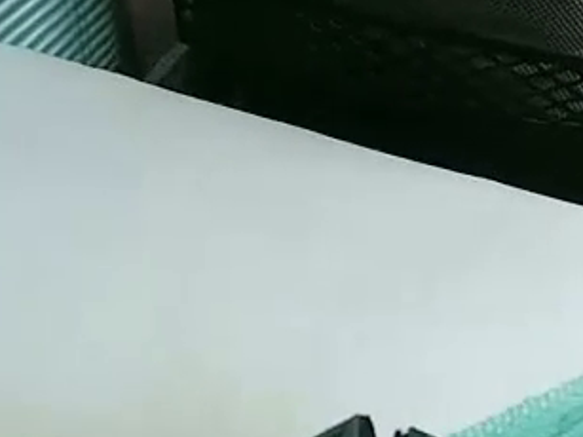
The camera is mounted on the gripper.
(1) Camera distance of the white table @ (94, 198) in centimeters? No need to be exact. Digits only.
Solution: 42
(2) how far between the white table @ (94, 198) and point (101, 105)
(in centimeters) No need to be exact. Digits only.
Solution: 6
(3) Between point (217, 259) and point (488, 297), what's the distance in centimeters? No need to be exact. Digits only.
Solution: 13
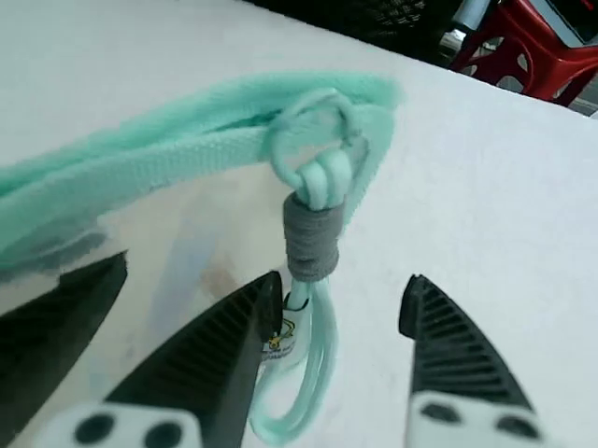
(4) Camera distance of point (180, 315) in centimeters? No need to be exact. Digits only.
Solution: 27
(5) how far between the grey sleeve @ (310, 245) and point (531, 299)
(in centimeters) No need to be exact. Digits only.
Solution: 26
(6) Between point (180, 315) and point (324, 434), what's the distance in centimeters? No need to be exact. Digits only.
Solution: 12
